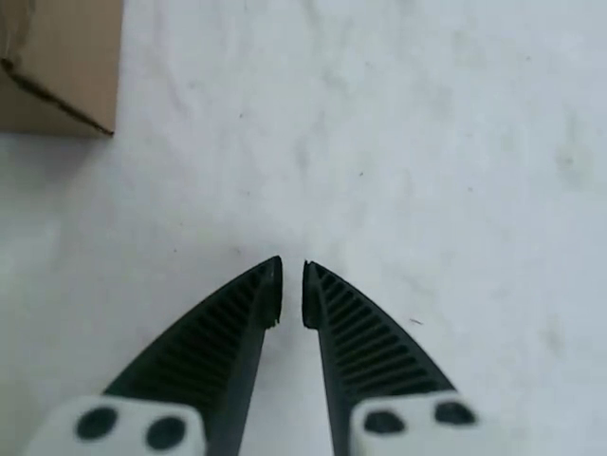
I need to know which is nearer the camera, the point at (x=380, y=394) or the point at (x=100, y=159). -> The point at (x=380, y=394)
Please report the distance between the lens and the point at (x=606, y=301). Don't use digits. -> Fourteen centimetres
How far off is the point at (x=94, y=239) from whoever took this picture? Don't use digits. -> Fourteen centimetres
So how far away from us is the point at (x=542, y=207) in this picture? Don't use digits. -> Fifteen centimetres
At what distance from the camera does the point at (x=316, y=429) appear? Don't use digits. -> Fourteen centimetres
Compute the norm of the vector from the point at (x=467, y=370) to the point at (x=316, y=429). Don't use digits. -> Five centimetres
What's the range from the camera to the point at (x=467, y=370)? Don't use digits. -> Fourteen centimetres
